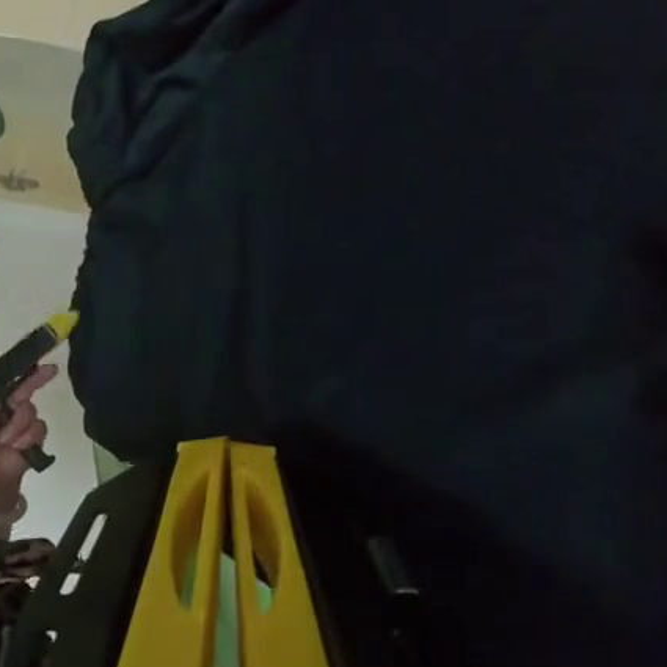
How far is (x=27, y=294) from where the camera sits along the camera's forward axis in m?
1.72

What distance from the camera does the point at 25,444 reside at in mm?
319

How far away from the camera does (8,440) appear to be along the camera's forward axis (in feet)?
1.01

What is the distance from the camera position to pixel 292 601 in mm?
68
